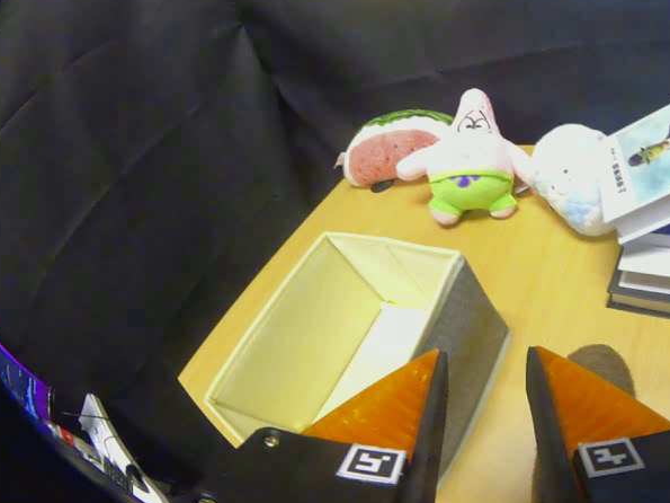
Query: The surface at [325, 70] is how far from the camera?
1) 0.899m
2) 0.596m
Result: 1) 0.899m
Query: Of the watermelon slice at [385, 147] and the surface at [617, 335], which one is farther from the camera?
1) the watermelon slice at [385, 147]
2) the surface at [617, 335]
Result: 1) the watermelon slice at [385, 147]
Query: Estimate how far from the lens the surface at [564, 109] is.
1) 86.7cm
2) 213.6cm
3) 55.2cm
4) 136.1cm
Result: 3) 55.2cm
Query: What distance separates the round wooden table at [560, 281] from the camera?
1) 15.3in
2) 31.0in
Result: 1) 15.3in
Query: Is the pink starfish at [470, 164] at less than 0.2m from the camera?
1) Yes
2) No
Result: 2) No
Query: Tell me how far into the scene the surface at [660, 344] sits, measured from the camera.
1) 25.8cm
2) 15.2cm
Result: 1) 25.8cm
